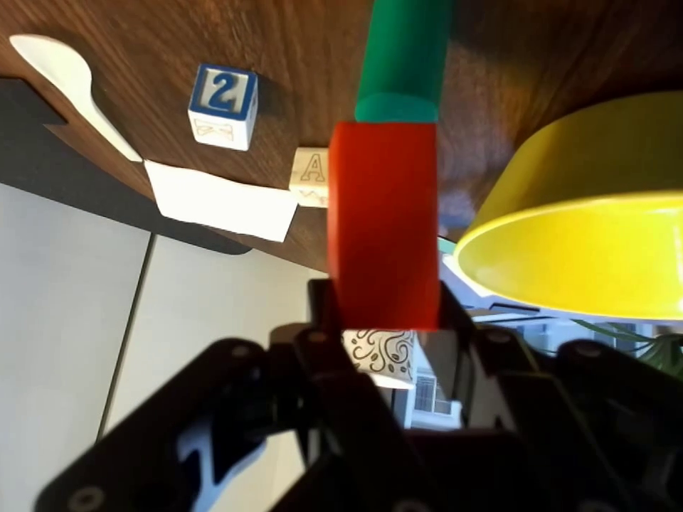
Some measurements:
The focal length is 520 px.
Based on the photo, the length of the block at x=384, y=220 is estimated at 0.060 metres.
